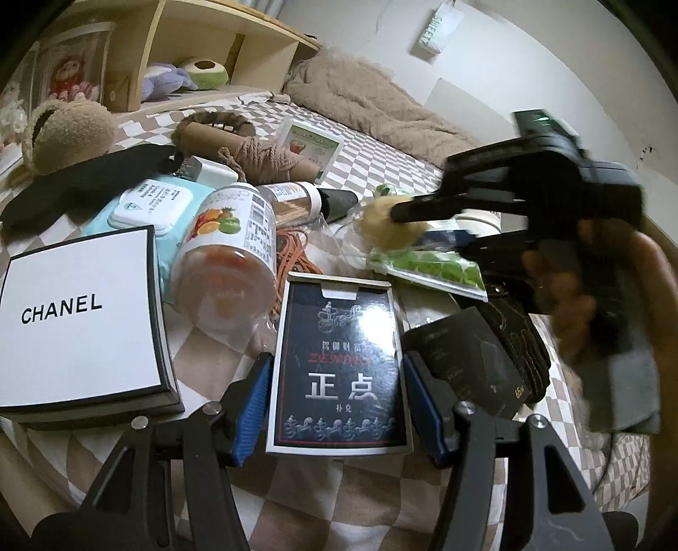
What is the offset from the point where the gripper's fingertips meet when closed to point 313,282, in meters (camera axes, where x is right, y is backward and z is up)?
(-0.011, -0.002, 0.039)

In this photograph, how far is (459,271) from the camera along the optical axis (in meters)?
0.238

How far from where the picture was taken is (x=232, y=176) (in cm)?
24.5

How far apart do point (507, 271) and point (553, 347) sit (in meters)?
0.292

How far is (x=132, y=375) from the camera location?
69mm

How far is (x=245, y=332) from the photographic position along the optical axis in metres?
0.165

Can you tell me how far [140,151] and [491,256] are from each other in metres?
0.339

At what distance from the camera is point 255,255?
0.440 feet

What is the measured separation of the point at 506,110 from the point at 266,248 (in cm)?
140.8

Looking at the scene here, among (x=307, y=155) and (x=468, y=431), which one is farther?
(x=307, y=155)

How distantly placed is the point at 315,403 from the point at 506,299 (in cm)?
30.9

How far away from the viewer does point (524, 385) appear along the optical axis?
0.519ft

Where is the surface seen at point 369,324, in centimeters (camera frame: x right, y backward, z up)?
(1.6, -12.2, -1.5)

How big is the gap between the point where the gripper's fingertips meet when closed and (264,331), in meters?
0.063

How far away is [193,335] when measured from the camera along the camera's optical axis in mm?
148

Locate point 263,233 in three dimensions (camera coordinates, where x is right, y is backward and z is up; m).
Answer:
(-0.045, -0.155, 0.036)

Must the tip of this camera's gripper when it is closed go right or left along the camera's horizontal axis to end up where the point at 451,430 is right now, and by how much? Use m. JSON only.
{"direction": "right", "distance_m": 0.036}

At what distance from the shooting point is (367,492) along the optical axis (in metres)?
0.120

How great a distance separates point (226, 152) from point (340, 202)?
0.156 meters

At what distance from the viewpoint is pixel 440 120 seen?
2.839 feet

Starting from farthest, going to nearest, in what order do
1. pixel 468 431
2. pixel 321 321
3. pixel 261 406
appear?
pixel 321 321 > pixel 261 406 > pixel 468 431

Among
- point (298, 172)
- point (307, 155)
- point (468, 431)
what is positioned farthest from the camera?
point (307, 155)

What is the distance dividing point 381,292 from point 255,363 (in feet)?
0.236

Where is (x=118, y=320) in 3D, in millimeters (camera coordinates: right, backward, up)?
(-86, -76, -12)

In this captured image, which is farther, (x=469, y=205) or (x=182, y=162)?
(x=182, y=162)

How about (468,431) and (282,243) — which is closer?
(468,431)

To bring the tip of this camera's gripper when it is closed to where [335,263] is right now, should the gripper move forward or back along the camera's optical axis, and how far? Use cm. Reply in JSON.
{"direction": "forward", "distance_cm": 11.9}
